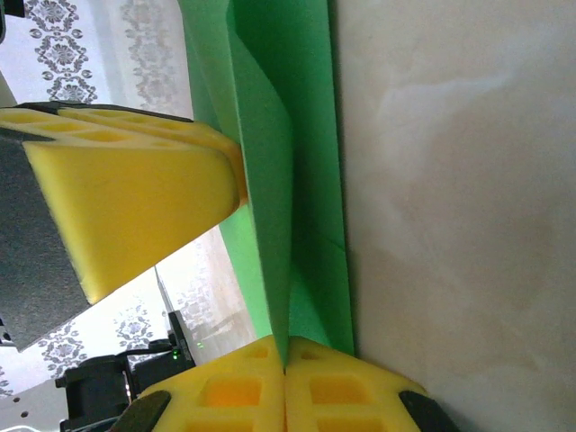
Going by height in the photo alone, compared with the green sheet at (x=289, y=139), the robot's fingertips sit lower.
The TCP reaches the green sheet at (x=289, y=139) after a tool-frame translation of 0 cm to the left, 6 cm up and 0 cm forward.
